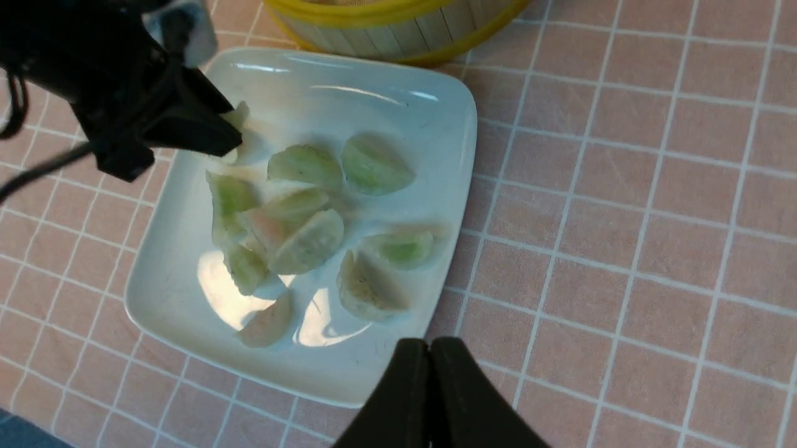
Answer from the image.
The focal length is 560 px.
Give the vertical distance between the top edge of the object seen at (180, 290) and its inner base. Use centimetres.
~1.9 centimetres.
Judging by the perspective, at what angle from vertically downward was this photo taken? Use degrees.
~22°.
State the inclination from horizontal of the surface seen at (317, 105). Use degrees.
~4°.
